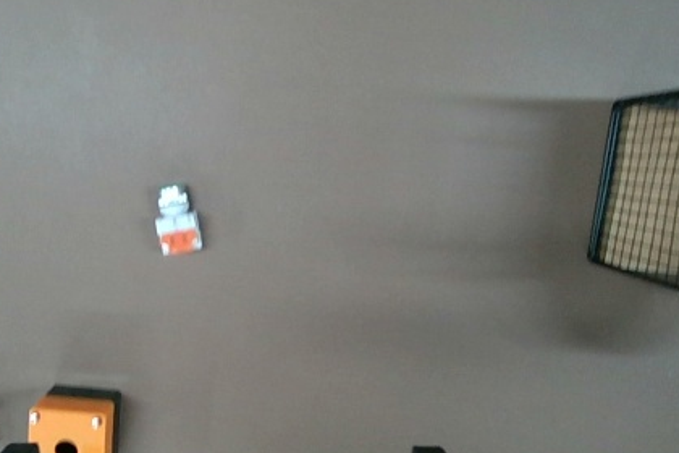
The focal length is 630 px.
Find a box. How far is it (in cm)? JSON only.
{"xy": [75, 440], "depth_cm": 57.8}
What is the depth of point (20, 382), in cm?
63.6
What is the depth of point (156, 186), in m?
0.606
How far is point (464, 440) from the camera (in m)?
0.643
